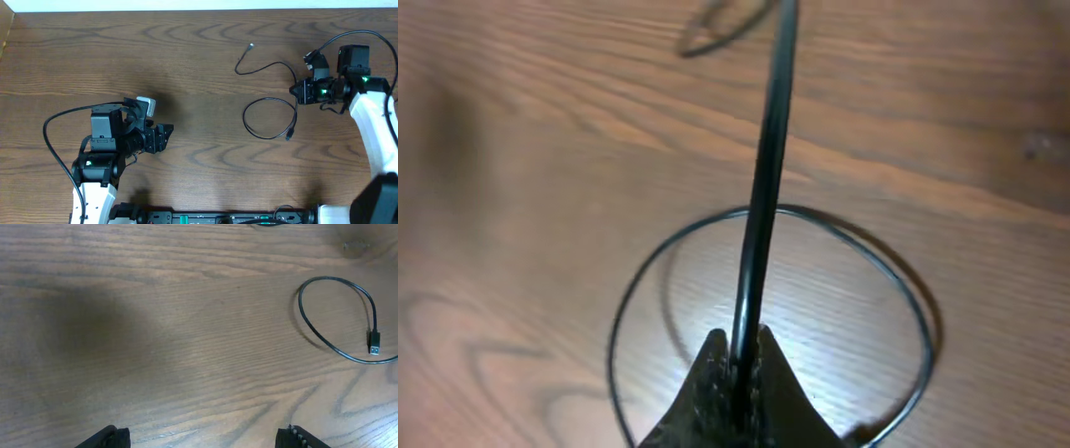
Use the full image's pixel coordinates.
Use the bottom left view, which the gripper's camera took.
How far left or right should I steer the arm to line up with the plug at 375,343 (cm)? right 28.7cm
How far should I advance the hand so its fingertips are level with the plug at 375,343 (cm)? 29.3cm
